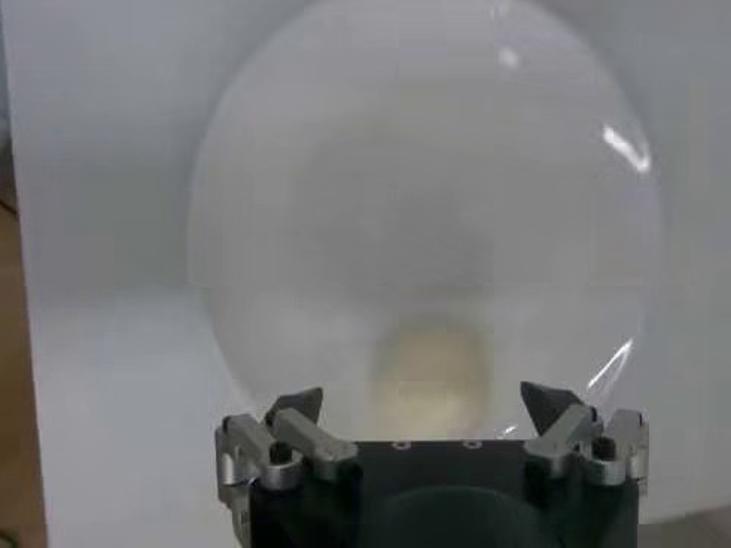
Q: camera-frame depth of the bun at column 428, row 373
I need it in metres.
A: around 0.322 m
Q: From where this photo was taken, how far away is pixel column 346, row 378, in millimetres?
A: around 313 mm
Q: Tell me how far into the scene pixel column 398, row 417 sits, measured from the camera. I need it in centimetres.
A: around 32.2 cm
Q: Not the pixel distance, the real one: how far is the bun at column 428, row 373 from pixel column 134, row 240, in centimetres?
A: around 19.3 cm
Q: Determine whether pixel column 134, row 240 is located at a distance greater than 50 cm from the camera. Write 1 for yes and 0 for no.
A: 0
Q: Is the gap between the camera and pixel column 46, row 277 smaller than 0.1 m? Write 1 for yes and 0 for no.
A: 0
